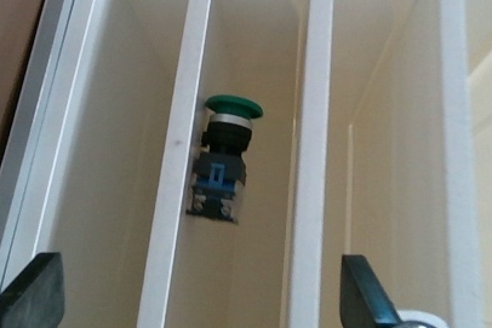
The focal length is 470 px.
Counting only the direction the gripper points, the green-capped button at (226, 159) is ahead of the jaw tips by 13.0 centimeters.
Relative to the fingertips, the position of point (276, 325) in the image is lower.
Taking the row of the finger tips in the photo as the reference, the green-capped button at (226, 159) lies above it.
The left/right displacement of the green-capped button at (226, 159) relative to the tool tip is 0.7 centimeters to the right.
